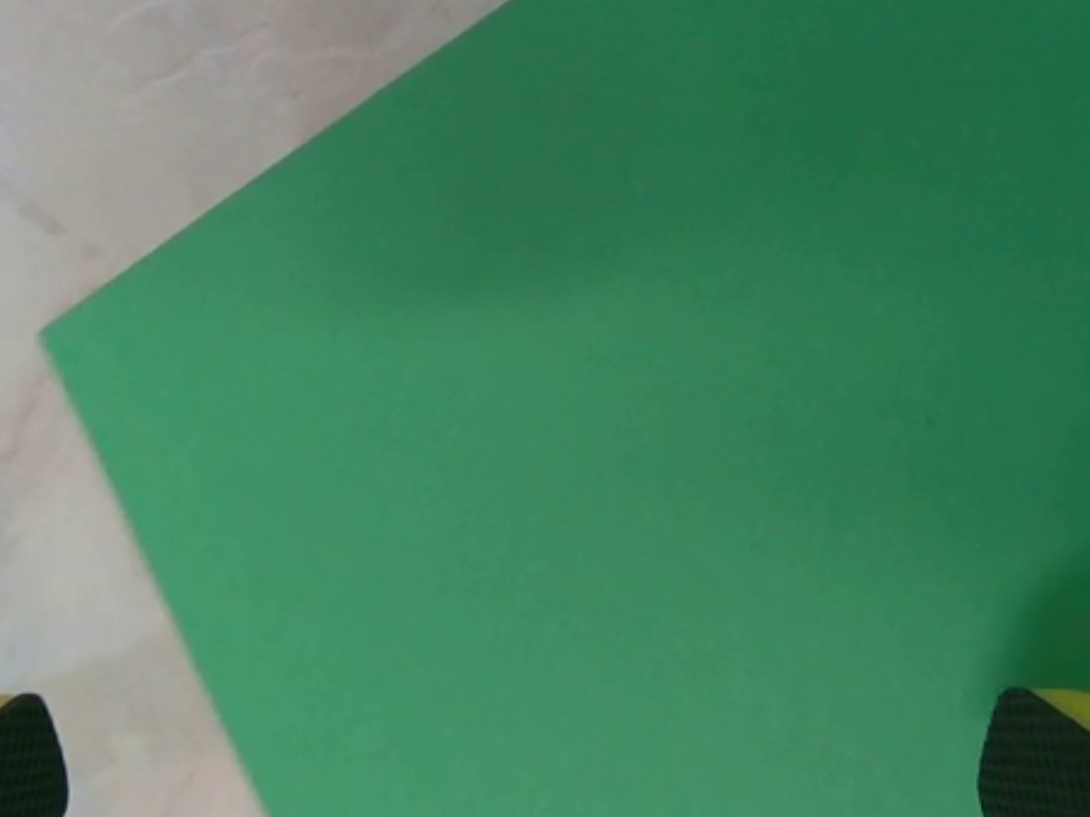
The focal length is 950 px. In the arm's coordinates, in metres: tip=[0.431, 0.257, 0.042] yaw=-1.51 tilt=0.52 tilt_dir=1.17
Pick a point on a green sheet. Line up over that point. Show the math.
Green sheet: at (762, 361)
Going straight down, the gripper lands at: (627, 616)
Offset right in the image ≈ 0.015 m
Offset up in the image ≈ 0.034 m
Image right, in the arm's axes = (cos(yaw), sin(yaw)) = (cos(-1.51), sin(-1.51)) = (0.061, -0.998)
Image up, in the arm's axes = (-sin(yaw), cos(yaw)) = (0.998, 0.061)
Move = offset right · image right + offset up · image up = 0.015 · (0.061, -0.998) + 0.034 · (0.998, 0.061) = (0.035, -0.013) m
Goal = tip + move = (0.431, 0.257) + (0.035, -0.013) = (0.466, 0.244) m
Distance to move = √(0.035² + (-0.013)²) = 0.037 m
Lined up before moving (within 0.02 m)? 0.037 ≥ 0.02, so no
